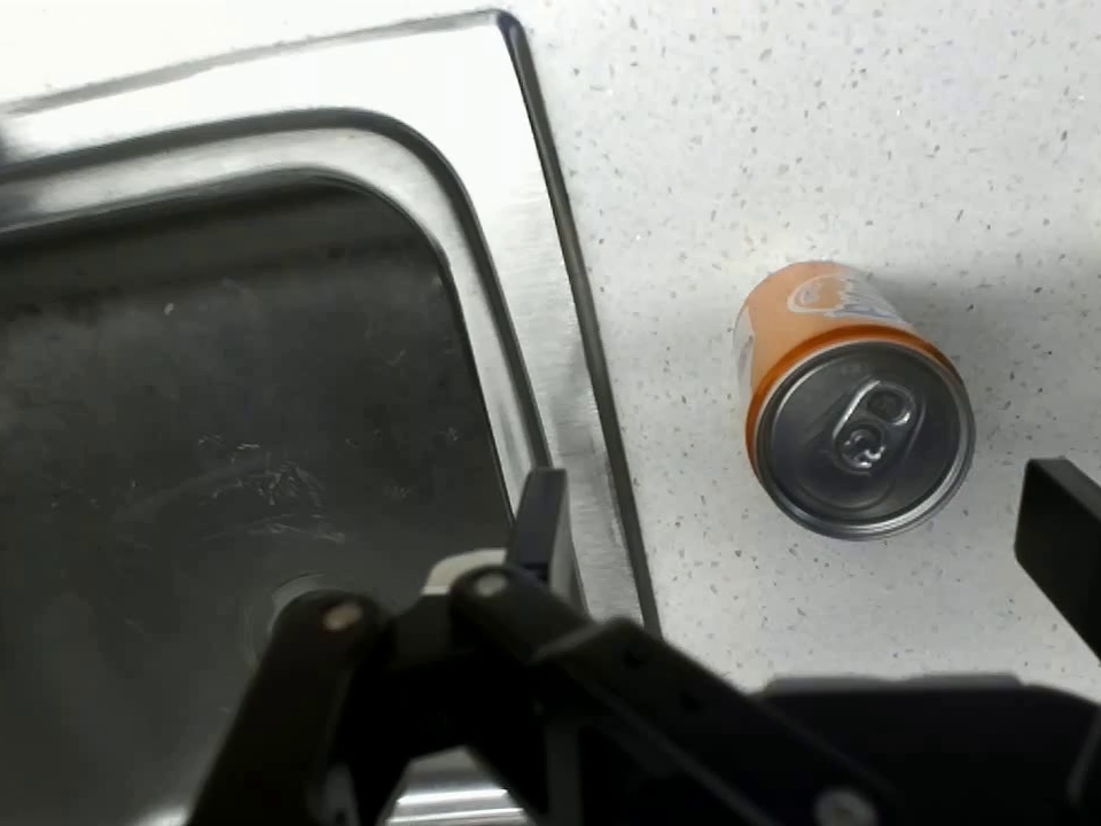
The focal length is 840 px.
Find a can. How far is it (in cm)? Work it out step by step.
Position in the image: (861, 431)
Edges: (759, 480), (917, 333)
Span in pixels = √((917 - 759)² + (480 - 333)²) = 216 px
True span ≈ 5.3 cm
Depth = focal length · true span / span in pixels = 840 · 5.3 / 216 = 20.6 cm
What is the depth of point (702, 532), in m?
0.336
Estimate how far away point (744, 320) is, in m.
0.277
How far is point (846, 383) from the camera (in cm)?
20.5
